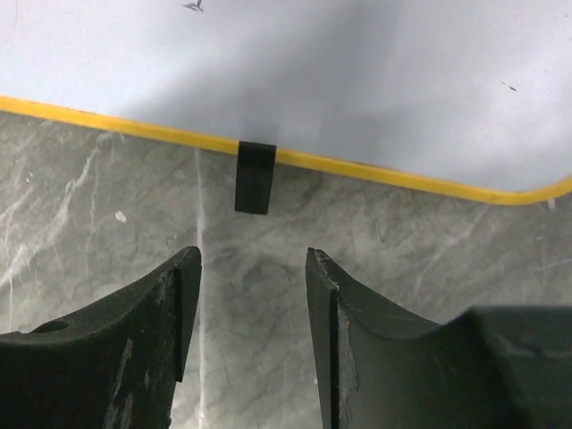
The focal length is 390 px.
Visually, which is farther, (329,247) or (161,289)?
(329,247)

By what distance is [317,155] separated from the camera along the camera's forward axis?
0.457ft

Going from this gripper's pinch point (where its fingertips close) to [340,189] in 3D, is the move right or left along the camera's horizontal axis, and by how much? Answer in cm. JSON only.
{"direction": "right", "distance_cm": 3.6}

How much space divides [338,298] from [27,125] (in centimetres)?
15.2

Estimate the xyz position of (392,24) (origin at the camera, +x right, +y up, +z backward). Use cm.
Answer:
(2.8, 5.1, -10.4)

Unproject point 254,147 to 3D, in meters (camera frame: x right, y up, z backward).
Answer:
(-0.011, 0.023, -0.131)

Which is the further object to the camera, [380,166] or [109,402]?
[380,166]

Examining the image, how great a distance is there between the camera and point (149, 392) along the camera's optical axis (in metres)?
0.103

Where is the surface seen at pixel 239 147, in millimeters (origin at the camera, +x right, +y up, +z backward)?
(-16, 23, -131)

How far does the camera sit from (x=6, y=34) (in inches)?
4.51

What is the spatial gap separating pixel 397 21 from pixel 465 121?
0.040m

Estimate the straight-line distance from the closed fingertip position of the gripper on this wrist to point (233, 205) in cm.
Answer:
2.9

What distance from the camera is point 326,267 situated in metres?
0.128

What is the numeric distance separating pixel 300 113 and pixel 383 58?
0.099ft

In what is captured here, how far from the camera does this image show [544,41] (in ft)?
0.343

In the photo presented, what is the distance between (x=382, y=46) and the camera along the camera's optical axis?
0.109 metres

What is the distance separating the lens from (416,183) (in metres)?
0.144

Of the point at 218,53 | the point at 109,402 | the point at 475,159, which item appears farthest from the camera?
the point at 475,159

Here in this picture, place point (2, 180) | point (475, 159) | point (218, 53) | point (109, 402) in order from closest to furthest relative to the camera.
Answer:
point (109, 402), point (218, 53), point (475, 159), point (2, 180)

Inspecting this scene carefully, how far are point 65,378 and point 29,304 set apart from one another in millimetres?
118

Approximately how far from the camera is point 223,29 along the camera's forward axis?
0.356 ft

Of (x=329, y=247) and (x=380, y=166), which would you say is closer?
(x=380, y=166)

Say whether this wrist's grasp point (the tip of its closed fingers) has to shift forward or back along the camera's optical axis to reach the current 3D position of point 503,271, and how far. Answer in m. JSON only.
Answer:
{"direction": "forward", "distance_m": 0.023}

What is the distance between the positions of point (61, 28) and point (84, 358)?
98 mm

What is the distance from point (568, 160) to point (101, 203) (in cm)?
17.5

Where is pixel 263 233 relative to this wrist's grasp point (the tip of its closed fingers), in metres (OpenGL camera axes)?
(0.003, 0.010, -0.016)

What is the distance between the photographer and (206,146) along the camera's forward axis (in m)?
0.139
